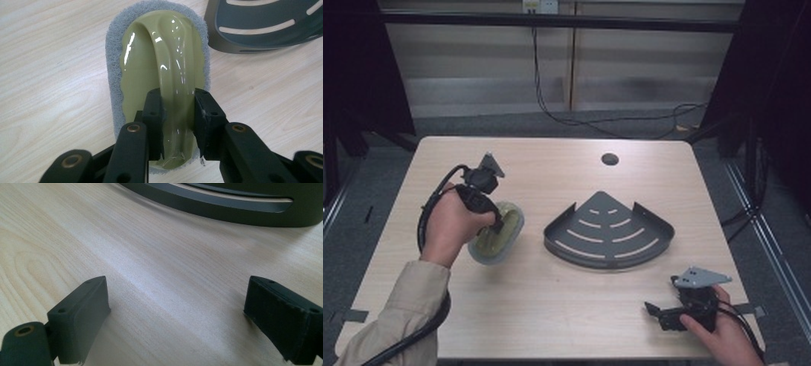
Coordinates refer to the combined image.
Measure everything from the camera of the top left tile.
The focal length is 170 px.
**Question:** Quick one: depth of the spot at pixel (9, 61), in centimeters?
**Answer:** Looks like 19.8 cm.

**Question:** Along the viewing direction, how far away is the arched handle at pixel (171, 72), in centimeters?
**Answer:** About 9.0 cm from the camera.

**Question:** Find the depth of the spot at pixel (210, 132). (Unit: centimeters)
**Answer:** I'd say 7.7 cm.

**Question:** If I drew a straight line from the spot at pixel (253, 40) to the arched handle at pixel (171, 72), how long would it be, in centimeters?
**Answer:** My estimate is 19.9 cm.

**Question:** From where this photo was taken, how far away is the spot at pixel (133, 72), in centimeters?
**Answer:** It's roughly 10.1 cm from the lens.

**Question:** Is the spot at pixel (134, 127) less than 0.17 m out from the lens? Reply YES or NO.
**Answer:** YES

